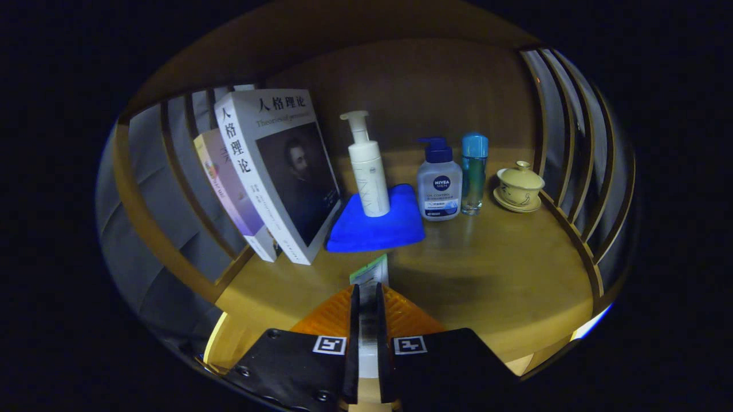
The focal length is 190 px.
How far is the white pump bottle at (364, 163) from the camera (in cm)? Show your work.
Physical size: about 4.3 cm
Opposite edges: (351, 167), (381, 160)
Size in pixels = sqrt((381 - 351)^2 + (167 - 160)^2) = 31 px
Depth = focal length * physical size / size in pixels = 190 * 4.3 / 31 = 26.4 cm
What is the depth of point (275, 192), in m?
0.19
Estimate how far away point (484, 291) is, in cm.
15.8
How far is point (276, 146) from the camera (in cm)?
18.6
